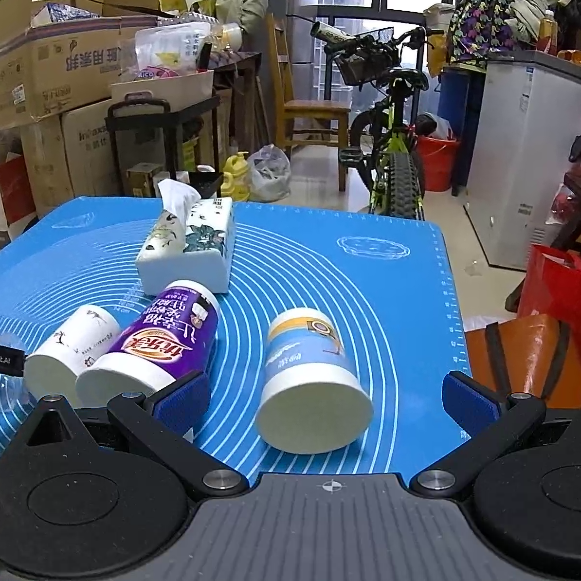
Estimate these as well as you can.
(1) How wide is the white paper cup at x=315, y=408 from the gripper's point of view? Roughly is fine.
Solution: 0.06 m
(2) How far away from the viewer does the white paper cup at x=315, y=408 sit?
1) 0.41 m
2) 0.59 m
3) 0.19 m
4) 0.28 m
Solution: 3)
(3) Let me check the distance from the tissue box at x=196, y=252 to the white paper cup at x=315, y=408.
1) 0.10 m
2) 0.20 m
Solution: 2)
